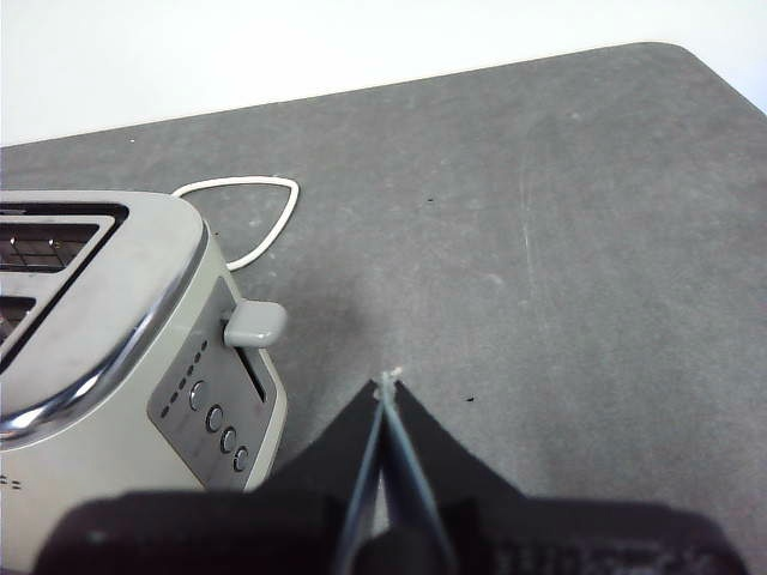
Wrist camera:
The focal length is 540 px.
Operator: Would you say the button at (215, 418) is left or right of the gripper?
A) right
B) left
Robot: B
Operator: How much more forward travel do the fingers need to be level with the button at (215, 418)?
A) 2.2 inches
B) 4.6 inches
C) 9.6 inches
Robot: B
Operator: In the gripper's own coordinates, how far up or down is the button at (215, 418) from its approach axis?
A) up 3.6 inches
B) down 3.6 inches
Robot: B
